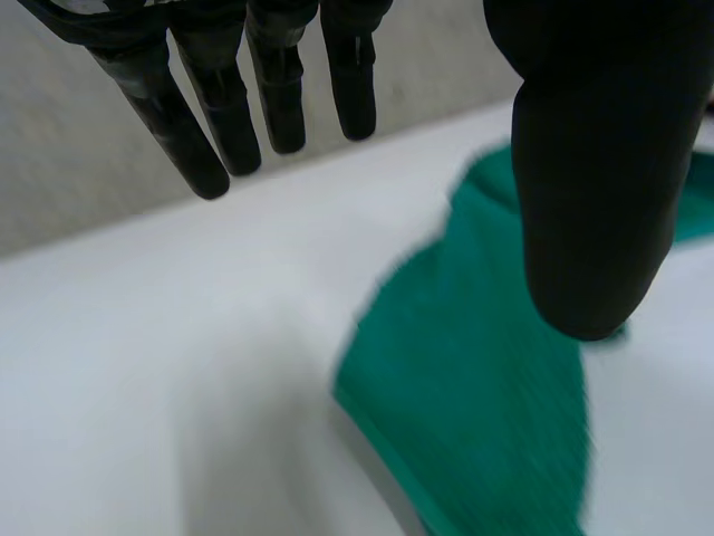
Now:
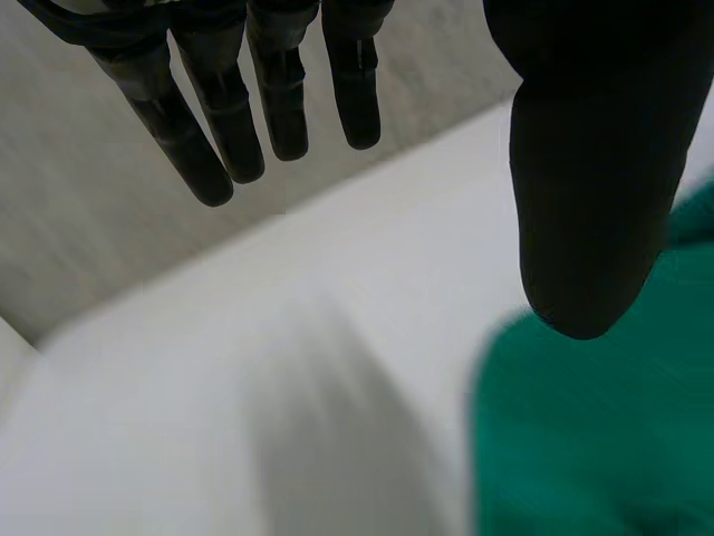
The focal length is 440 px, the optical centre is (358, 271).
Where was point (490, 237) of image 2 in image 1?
[312, 235]
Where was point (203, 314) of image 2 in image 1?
[49, 275]
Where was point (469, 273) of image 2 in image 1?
[283, 261]
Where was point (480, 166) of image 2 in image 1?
[332, 178]
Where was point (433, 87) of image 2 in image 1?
[311, 104]
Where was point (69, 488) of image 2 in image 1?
out of view
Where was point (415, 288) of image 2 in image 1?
[237, 269]
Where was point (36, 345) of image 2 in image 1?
out of view
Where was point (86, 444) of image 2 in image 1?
out of view
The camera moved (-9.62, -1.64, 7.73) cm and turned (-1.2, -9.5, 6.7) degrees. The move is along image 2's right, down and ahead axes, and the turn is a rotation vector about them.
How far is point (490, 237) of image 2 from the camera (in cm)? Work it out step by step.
Same point in image 1: (312, 235)
Lens distortion: small
With the camera's turn undone = (312, 235) rotated by (1.2, 9.5, -6.7) degrees = (381, 227)
Parallax in x = 381 − 490 = -109 px
Pixels from centre = 381 − 358 = 23 px
Depth = (focal length × move right − pixels from centre × move ahead) ÷ parallax = (440 × (-9.62) − 23 × 7.73) ÷ (-109) = (-4232.8 − 177.79) ÷ (-109) = -4410.59 ÷ (-109) = 40.5 cm
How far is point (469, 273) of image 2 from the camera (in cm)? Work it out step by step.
Same point in image 1: (283, 261)
Lens distortion: small
With the camera's turn undone = (283, 261) rotated by (1.2, 9.5, -6.7) degrees = (355, 256)
Parallax in x = 355 − 469 = -114 px
Pixels from centre = 355 − 358 = -3 px
Depth = (focal length × move right − pixels from centre × move ahead) ÷ parallax = (440 × (-9.62) − (-3) × 7.73) ÷ (-114) = (-4232.8 − (-23.19)) ÷ (-114) = -4209.61 ÷ (-114) = 36.9 cm
